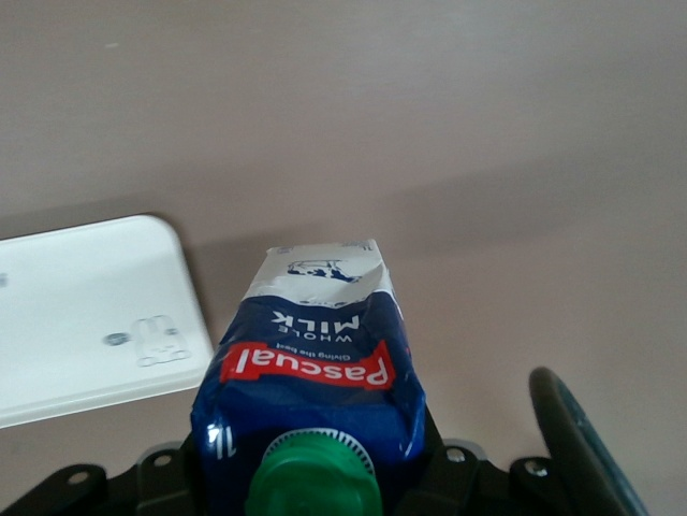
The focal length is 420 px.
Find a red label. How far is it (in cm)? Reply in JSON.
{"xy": [249, 360], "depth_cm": 12.4}
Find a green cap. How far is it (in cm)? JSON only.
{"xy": [313, 475], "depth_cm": 9.7}
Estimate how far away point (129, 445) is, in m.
0.546
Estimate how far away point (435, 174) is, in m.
0.464
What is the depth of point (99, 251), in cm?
44.6
